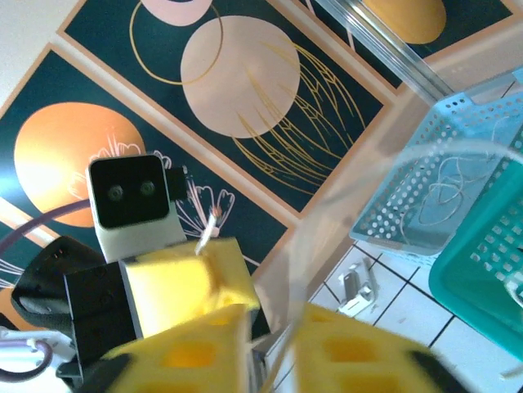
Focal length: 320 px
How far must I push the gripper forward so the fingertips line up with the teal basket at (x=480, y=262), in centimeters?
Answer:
16.8 centimeters
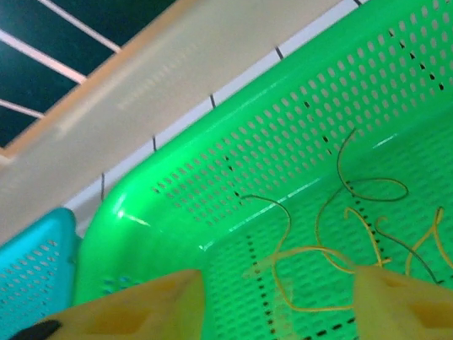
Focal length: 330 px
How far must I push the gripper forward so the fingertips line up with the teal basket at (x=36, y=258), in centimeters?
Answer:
16.4 centimeters
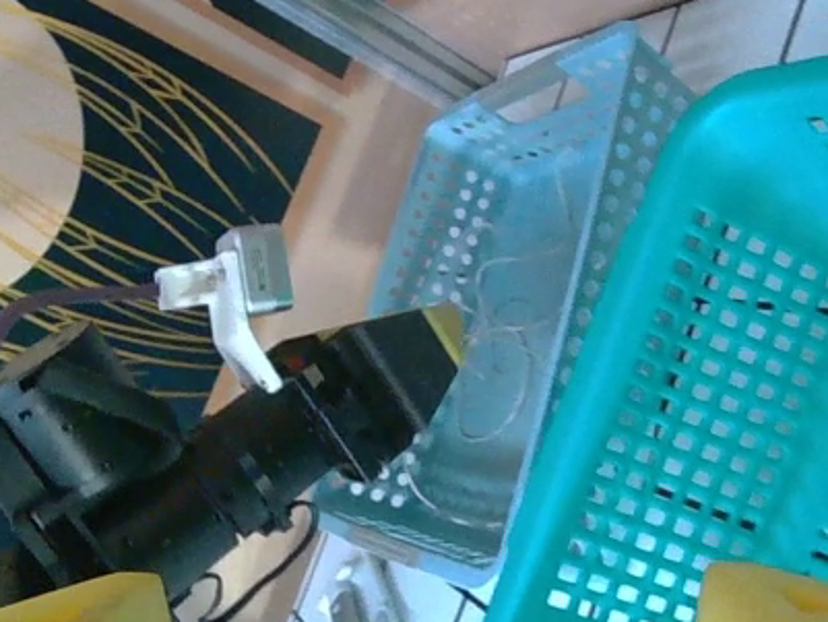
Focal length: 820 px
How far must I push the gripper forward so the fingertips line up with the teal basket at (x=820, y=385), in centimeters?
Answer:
21.9 centimeters
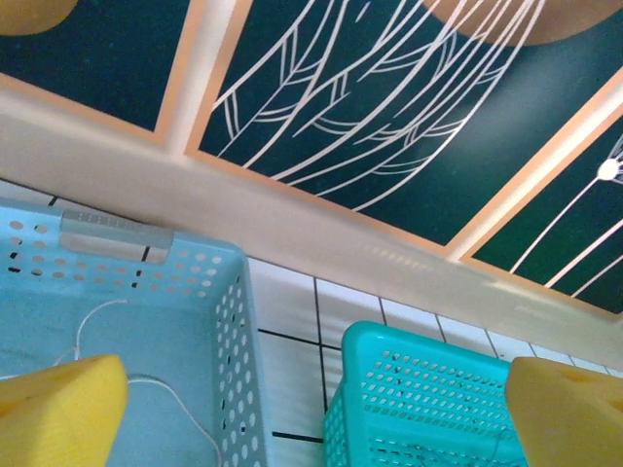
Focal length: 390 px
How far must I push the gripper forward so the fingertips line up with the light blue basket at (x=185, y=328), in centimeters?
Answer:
20.7 centimeters
